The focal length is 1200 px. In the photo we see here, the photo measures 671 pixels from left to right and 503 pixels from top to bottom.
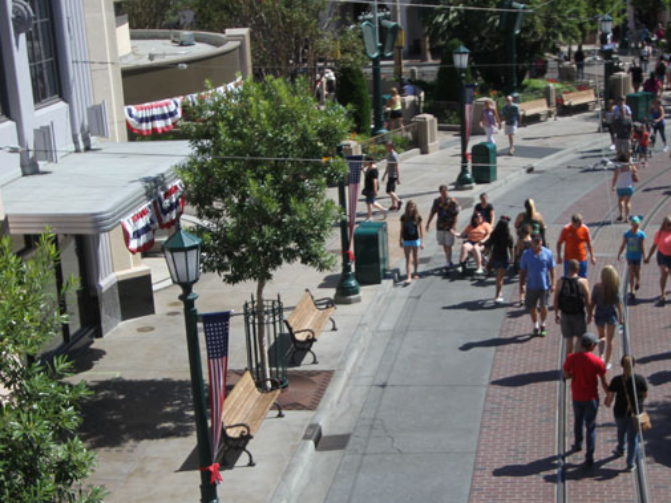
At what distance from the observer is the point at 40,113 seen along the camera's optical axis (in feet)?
63.6

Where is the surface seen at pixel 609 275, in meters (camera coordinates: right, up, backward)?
(3.68, -0.32, -15.98)

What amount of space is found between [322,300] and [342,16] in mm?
38066

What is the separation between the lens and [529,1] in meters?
44.4

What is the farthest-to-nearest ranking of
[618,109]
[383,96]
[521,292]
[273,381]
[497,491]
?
1. [383,96]
2. [618,109]
3. [521,292]
4. [273,381]
5. [497,491]

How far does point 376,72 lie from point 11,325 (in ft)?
76.2

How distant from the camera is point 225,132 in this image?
1669 cm

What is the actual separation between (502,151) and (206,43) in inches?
365

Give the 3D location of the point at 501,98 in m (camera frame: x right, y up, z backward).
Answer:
(5.57, 5.11, -40.40)

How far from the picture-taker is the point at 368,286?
22127 millimetres

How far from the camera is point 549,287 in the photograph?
18357mm

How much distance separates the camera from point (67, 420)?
8.94 m

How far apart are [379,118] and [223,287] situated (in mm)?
10498

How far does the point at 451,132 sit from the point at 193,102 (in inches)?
954

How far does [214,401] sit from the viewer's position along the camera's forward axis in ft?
43.2

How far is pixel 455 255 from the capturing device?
79.8 ft

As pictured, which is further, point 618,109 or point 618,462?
point 618,109

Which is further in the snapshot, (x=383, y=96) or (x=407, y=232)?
(x=383, y=96)

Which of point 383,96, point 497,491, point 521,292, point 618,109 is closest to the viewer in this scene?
point 497,491

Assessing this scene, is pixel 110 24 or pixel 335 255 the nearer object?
pixel 335 255

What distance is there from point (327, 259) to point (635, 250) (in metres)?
5.36

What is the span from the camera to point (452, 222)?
22795mm

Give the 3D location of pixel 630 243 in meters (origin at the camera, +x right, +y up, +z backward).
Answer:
(4.74, 0.13, -19.13)
